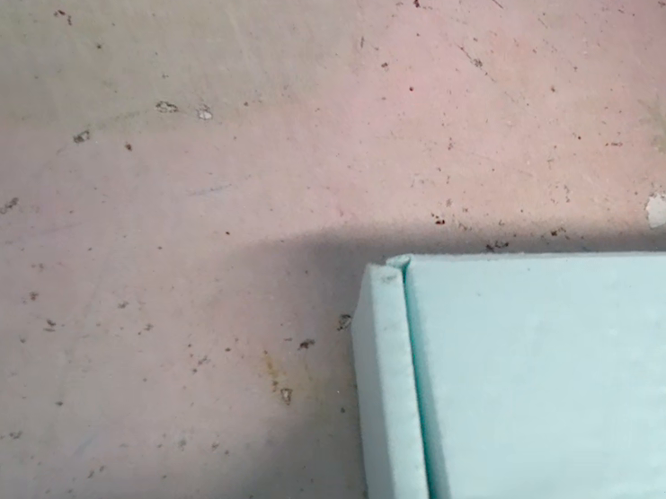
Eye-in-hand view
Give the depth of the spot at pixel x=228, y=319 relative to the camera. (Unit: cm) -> About 15.6 centimeters from the camera.
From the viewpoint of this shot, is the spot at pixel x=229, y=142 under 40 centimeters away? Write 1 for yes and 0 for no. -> 1
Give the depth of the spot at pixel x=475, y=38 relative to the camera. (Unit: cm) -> That's 20.3 centimeters.
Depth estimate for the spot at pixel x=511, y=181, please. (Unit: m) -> I'd say 0.182 meters.
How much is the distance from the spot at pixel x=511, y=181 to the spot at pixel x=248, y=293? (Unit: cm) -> Somewhere around 8.4 centimeters.
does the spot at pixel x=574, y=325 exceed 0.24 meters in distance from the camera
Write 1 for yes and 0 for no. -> 0
